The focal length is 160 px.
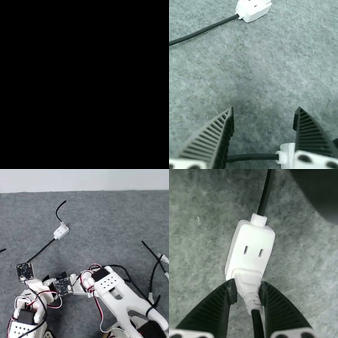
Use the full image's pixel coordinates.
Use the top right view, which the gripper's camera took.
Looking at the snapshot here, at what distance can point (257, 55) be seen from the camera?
0.697ft

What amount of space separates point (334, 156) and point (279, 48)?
0.592 ft

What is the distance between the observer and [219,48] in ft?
0.637

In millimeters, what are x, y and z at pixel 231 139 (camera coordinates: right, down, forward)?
(-22, 55, 157)

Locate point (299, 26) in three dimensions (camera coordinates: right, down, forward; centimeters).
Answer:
(7.9, -9.9, 27.3)

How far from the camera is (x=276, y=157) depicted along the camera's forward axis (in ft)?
0.506

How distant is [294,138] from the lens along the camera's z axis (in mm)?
184

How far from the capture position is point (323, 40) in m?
0.282

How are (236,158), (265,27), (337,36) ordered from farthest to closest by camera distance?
(337,36) > (265,27) > (236,158)

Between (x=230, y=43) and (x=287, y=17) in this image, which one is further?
(x=287, y=17)

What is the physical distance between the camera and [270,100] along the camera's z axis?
19.2 centimetres

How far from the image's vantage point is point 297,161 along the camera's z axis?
0.229 ft

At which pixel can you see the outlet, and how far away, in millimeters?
(253,7), 218 millimeters

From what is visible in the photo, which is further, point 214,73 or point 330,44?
point 330,44

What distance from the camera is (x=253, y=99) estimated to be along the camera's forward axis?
0.184 m

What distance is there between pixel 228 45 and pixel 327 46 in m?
0.180

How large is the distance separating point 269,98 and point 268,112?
0.018 m

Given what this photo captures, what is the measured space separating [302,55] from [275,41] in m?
0.048
